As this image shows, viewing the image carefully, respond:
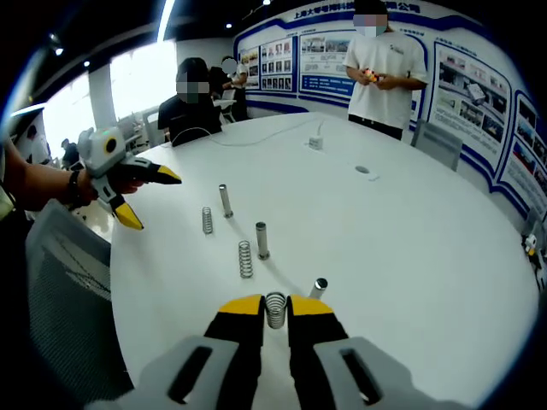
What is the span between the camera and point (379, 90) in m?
0.703

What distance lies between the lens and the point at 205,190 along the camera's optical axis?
1.180ft

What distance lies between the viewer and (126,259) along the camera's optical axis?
214 mm

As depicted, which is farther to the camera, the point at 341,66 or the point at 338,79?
the point at 338,79

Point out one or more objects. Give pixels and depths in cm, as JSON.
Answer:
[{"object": "table", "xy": [248, 162], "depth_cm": 45.4}]

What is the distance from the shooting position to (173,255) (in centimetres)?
23.0

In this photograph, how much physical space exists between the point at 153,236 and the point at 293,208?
25.3 cm

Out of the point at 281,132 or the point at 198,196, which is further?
the point at 281,132

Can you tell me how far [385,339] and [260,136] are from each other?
0.679 meters

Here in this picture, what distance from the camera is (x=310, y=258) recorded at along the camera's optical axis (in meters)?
0.234

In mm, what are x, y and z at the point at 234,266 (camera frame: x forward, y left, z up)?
(224, 55, -73)

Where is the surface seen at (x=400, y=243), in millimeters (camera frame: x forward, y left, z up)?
(244, -205, -55)

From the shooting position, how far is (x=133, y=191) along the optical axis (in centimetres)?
26.1

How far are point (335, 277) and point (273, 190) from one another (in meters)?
0.208

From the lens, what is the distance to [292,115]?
969 mm

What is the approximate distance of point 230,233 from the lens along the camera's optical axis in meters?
0.267

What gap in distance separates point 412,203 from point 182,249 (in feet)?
1.531

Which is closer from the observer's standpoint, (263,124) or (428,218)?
(428,218)
